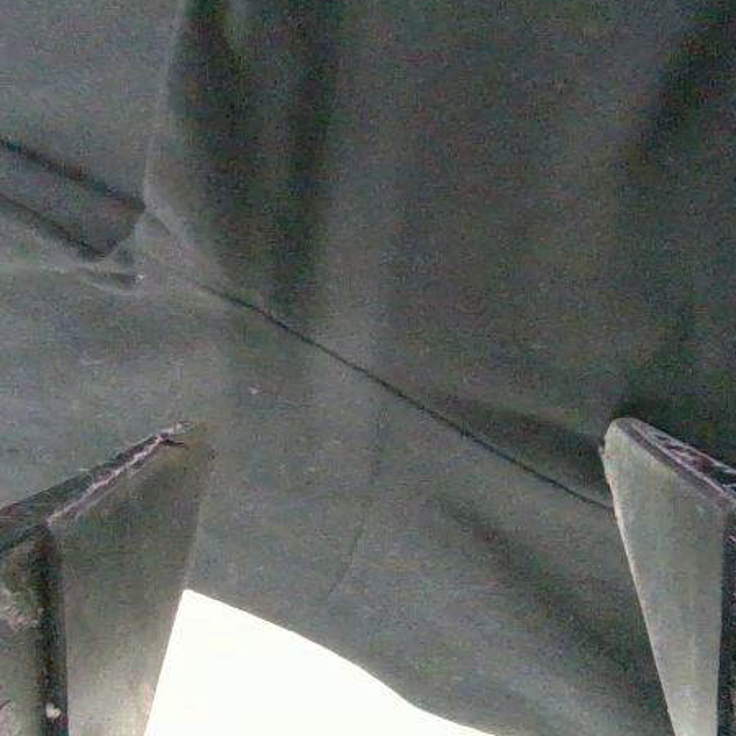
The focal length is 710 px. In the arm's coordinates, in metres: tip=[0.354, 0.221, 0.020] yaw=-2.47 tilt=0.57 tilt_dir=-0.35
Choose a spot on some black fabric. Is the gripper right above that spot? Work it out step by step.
Black fabric: pixel (567, 190)
Where the gripper would land: (430, 407)
Offset right in the image: about 0.027 m
Offset up in the image: about 0.051 m
Image right, in the arm's axes = (cos(yaw), sin(yaw)) = (cos(-2.47), sin(-2.47)) = (-0.783, -0.622)
Image up, in the arm's axes = (-sin(yaw), cos(yaw)) = (0.622, -0.783)
Move = offset right * image right + offset up * image up = 0.027 * (-0.783, -0.622) + 0.051 * (0.622, -0.783) = (0.011, -0.057) m
New position = tip + move = (0.354, 0.221) + (0.011, -0.057) = (0.365, 0.164) m
Distance to move = sqrt(0.011^2 + (-0.057)^2) = 0.058 m
Lined up (within 0.02 m)? 0.058 >= 0.02, so no
